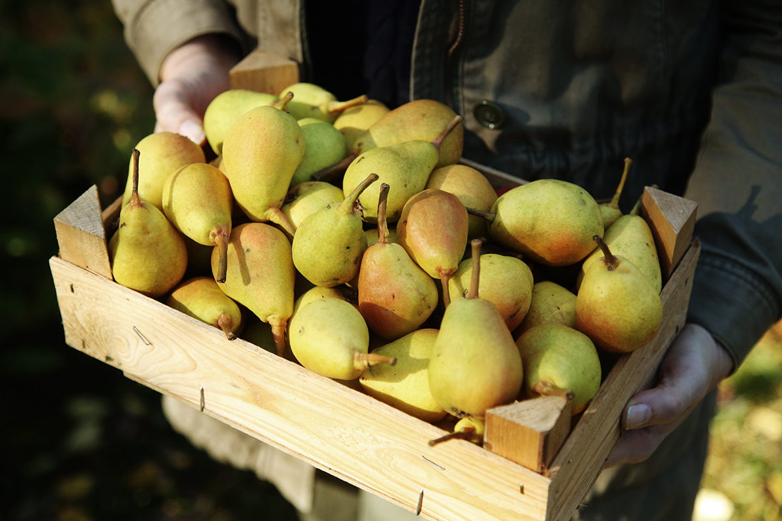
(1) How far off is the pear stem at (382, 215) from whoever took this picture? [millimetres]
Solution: 597 mm
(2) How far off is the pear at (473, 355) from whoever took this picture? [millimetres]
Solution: 525 mm
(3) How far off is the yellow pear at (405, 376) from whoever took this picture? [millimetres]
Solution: 572 mm
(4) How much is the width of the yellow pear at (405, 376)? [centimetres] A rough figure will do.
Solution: 5 cm
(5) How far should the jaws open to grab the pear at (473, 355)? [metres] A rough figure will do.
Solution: 0.05 m
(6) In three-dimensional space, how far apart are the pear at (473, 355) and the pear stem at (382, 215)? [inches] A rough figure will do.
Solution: 5 in
